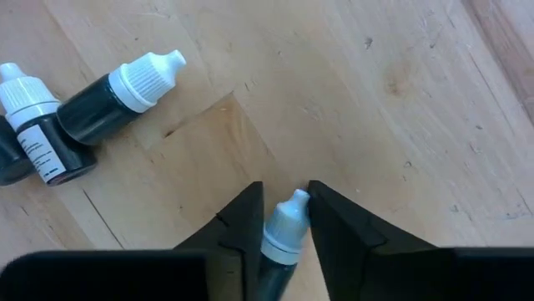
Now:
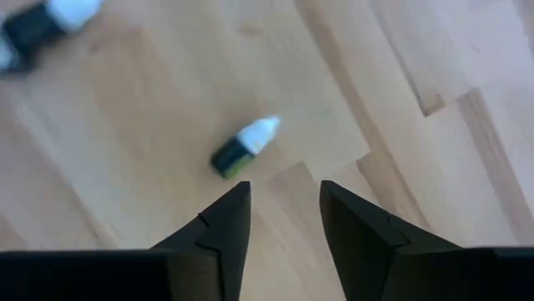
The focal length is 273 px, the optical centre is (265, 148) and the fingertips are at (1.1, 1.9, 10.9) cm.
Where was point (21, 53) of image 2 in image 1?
[78, 155]
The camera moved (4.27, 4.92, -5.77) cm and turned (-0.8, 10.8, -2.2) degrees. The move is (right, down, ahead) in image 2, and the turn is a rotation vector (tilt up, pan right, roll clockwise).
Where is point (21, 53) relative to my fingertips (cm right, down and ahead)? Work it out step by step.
In image 1: (78, 155)
Lens distortion: small
Without the rotation = (78, 155) rotated by (0.8, -10.8, 2.2) degrees = (-10, 143)
Parallax in y = 143 - 53 = 90 px
Pixels from centre = 143 - 148 = -5 px
Depth = (focal length * move down - pixels from centre * move ahead) / parallax = (273 * 4.92 - (-5) * (-5.77)) / 90 = (1343.16 - 28.85) / 90 = 1314.31 / 90 = 14.6 cm
Right of the camera: about -13.3 cm
Down from the camera: about -5.2 cm
Offset = (right, down, depth) - fingertips = (-13.3, -5.2, 14.6) - (1.1, 1.9, 10.9) = (-14.4, -7.1, 3.7) cm
Between the fingers? no
